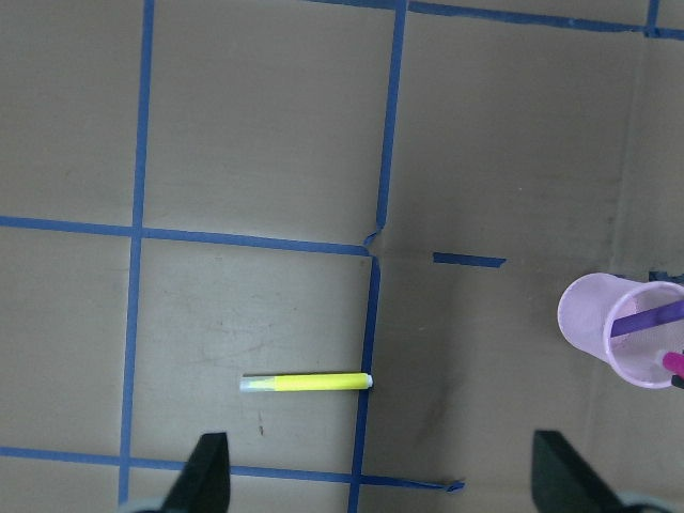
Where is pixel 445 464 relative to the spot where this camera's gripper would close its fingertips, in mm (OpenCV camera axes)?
(92, 160, 357)

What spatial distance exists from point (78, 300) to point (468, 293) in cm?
39.2

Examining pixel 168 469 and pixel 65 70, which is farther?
pixel 168 469

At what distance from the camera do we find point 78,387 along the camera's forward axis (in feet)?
1.647

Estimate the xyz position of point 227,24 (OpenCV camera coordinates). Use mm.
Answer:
(-114, -223, 474)

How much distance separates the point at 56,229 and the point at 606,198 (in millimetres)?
549

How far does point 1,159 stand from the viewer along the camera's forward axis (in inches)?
18.88

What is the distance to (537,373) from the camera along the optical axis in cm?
51.1

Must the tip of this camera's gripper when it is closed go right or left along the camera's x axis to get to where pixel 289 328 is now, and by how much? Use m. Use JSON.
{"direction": "left", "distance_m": 0.070}

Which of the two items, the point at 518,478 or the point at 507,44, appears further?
the point at 518,478

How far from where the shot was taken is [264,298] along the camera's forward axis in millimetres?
498

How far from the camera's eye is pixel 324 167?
0.488 m

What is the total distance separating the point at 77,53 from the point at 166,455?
1.341 feet

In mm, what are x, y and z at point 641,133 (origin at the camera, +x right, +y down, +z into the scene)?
(295, -123, 492)

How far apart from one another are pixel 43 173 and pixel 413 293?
15.09 inches

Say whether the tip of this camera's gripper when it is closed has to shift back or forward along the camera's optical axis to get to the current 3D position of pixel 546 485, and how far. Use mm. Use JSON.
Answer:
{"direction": "back", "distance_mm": 26}

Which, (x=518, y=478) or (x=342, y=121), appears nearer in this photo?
(x=342, y=121)

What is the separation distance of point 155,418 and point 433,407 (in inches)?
11.25

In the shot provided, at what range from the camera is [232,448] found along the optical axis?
20.10 inches

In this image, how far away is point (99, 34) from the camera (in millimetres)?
472

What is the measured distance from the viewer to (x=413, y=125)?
0.486 m

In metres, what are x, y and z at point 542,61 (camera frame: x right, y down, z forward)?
(0.192, -0.191, 0.483)

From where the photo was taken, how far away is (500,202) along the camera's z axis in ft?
1.623

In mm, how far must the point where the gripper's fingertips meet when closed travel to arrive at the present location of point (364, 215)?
347

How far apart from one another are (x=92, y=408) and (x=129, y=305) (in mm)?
115
